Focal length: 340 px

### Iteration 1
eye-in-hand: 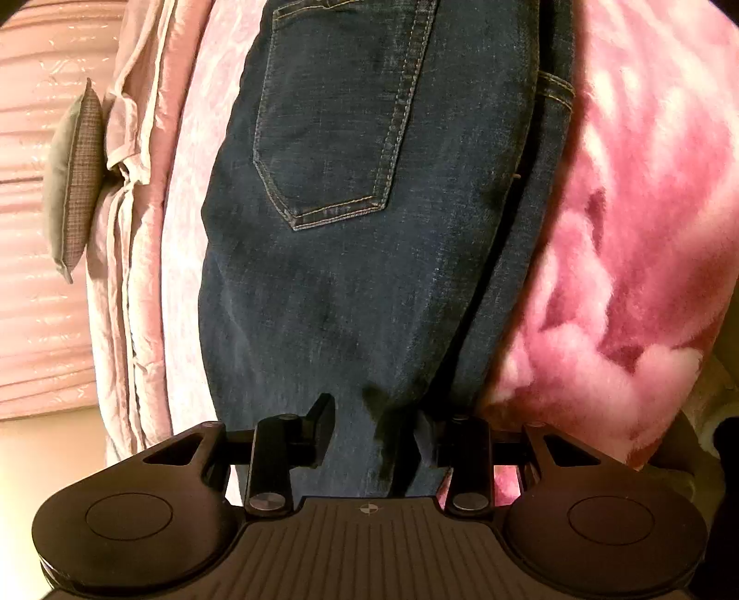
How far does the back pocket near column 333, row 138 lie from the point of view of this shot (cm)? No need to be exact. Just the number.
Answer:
13

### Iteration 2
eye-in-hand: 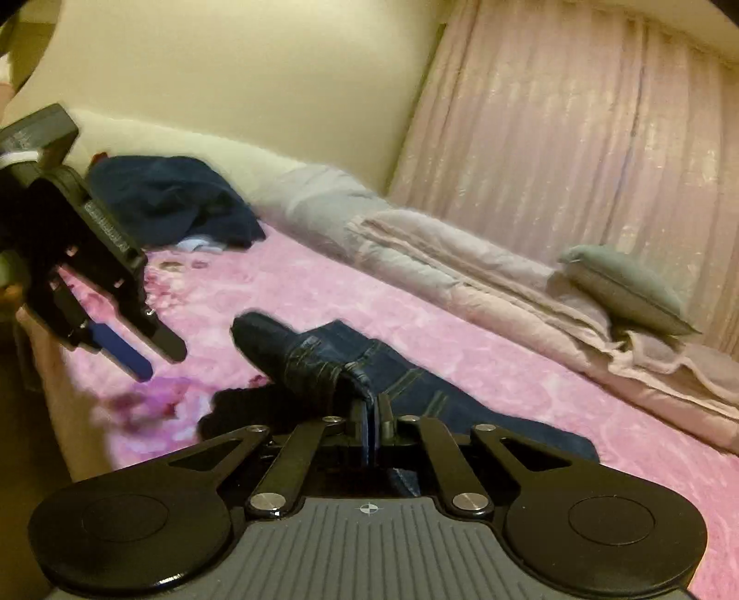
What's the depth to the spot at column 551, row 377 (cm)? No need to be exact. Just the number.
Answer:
54
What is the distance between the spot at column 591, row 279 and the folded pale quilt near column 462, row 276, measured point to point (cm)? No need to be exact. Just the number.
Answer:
31
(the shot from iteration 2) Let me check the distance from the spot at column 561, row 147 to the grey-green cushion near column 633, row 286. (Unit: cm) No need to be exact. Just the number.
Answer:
129
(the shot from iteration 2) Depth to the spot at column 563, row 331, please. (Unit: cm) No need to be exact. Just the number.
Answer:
66
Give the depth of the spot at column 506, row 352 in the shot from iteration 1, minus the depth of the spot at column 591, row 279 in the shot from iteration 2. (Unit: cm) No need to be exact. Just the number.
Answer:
-53
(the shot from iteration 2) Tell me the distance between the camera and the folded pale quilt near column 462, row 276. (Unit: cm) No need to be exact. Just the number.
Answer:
76
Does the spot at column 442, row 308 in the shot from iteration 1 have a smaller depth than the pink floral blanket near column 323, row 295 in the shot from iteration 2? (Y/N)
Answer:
Y.
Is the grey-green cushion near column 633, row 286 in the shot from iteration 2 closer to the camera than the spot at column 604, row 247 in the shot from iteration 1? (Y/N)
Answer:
N.
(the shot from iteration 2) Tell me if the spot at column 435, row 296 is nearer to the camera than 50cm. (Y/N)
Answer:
N.
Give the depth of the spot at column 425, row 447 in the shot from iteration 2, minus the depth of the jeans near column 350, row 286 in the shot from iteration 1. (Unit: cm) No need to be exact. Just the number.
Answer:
-6
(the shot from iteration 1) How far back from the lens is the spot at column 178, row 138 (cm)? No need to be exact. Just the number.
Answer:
49
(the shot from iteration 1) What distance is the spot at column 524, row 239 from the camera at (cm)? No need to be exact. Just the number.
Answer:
11
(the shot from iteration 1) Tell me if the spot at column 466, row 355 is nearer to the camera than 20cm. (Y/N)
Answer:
Y.
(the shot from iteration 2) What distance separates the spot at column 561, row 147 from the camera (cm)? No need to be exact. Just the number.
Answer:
147
